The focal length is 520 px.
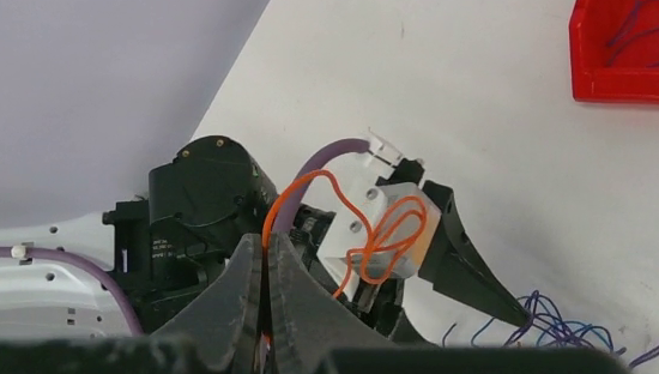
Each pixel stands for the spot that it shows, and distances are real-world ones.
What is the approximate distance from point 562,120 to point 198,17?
0.531m

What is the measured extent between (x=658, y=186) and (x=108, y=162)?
697 mm

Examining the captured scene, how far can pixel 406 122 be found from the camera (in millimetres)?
561

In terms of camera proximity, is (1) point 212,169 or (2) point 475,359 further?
(1) point 212,169

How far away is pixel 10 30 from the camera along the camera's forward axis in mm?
613

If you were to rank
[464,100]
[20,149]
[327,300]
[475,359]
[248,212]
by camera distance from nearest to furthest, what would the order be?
1. [475,359]
2. [327,300]
3. [248,212]
4. [464,100]
5. [20,149]

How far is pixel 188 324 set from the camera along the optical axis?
0.081m

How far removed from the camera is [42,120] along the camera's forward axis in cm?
68.9

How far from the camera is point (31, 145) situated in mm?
696

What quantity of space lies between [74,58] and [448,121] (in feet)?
1.663

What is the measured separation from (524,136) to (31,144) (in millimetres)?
639

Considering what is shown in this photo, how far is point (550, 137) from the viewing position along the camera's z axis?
0.473 m

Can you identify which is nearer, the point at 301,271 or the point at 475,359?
the point at 475,359

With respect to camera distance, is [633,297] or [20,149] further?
[20,149]

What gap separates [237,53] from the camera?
825 millimetres

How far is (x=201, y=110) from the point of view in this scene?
32.73 inches

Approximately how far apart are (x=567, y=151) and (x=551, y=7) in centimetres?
14.4

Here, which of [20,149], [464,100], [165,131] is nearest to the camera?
[464,100]

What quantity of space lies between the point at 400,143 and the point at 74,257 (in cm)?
35.3

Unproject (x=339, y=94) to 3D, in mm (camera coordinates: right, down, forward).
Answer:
(10, -113, 627)

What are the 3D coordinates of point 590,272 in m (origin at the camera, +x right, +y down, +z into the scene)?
(0.201, 0.066, 0.427)

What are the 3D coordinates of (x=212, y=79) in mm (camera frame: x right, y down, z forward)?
(-192, -175, 818)

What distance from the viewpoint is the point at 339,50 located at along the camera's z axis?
2.124 feet
